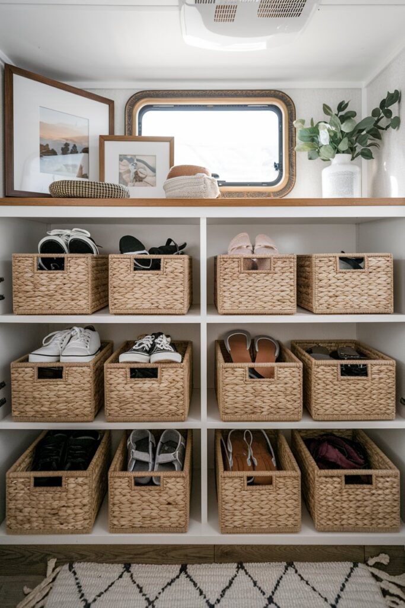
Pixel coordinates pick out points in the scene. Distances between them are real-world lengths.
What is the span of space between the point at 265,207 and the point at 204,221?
25 centimetres

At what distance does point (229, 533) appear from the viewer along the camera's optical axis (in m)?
1.61

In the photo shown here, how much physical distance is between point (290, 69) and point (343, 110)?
334mm

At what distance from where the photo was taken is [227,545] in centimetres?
164

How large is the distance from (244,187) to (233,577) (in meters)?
1.79

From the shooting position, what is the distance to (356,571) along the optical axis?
1576 millimetres

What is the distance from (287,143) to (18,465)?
1.99 meters

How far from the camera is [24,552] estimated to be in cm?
163

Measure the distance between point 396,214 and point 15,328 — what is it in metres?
1.73

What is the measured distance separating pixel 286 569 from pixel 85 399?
42.1 inches

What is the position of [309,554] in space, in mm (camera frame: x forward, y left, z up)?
(1639, -446, -1047)

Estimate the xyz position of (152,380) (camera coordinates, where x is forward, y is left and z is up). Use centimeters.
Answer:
(160, 20, -31)

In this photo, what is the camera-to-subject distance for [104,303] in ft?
6.08

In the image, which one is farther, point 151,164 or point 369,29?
point 151,164

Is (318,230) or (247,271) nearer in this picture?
(247,271)

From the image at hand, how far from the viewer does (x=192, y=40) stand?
165 centimetres

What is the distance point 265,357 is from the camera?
183 centimetres

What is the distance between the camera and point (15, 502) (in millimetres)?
1574

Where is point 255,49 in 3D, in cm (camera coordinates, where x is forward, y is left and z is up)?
(172, -23, 111)

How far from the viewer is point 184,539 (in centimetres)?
161
